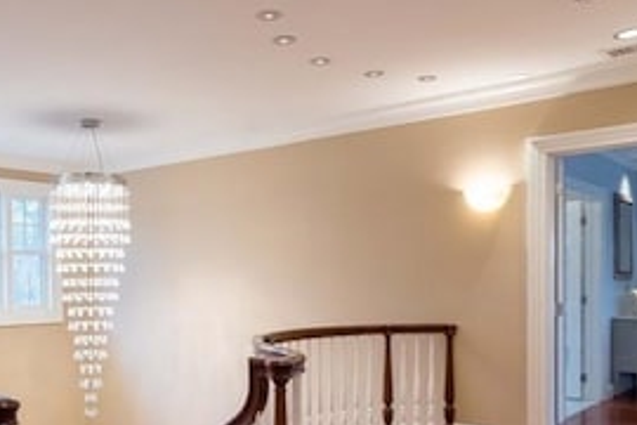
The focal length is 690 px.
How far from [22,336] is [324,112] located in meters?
4.42

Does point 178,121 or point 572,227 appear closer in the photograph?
point 178,121

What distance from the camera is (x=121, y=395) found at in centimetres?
776

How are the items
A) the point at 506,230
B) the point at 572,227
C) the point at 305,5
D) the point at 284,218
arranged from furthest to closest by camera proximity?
the point at 572,227 → the point at 284,218 → the point at 506,230 → the point at 305,5

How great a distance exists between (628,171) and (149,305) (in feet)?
19.8

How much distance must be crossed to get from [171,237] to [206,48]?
3.64 meters

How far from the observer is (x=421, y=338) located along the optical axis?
5.41 m

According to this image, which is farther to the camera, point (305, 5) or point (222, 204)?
point (222, 204)

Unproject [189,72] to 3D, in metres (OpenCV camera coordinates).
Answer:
(-0.89, -0.93, 4.71)

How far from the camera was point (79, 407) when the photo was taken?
7.99 metres

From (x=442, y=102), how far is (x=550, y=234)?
129 cm

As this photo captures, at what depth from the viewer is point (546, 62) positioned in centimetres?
483

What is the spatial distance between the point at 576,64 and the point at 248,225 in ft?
10.5

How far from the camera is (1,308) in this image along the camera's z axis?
7420mm

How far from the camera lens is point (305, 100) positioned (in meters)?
5.60

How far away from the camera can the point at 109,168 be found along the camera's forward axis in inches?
322

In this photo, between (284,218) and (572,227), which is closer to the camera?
(284,218)

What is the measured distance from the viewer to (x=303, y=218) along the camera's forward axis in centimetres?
644

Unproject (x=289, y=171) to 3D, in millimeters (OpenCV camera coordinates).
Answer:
(-315, -369, 6611)

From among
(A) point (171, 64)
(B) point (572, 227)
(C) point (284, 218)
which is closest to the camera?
(A) point (171, 64)

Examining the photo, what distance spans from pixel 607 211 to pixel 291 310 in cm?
419

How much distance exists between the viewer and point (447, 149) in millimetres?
5663

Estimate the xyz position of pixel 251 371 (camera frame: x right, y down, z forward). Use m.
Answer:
(-0.30, 0.69, 2.91)
